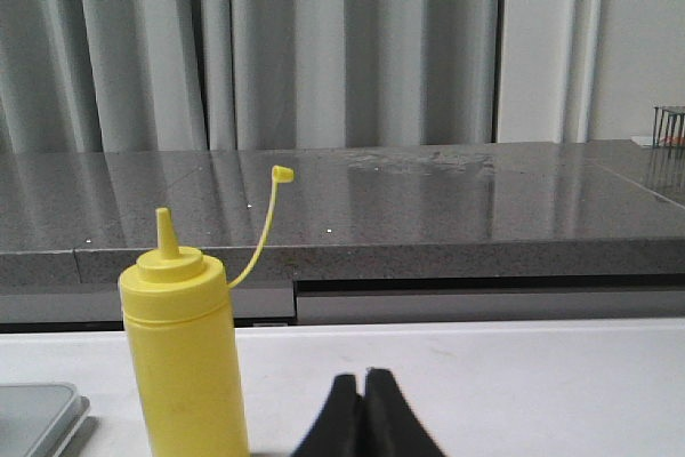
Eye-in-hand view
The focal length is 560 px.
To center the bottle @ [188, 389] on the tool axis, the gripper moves 108 millimeters to the left and 120 millimeters down.
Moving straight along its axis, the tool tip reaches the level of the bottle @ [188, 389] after 191 millimeters.
